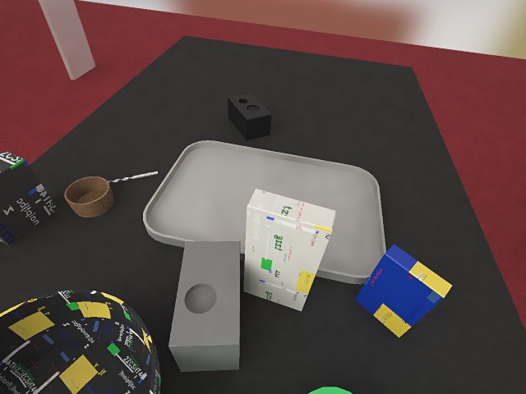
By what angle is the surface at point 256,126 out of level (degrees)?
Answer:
90°.
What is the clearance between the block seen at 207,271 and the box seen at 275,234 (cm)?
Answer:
0.4 cm.
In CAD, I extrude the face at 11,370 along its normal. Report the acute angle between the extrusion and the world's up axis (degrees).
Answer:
63°.
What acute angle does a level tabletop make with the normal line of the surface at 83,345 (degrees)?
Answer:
90°.
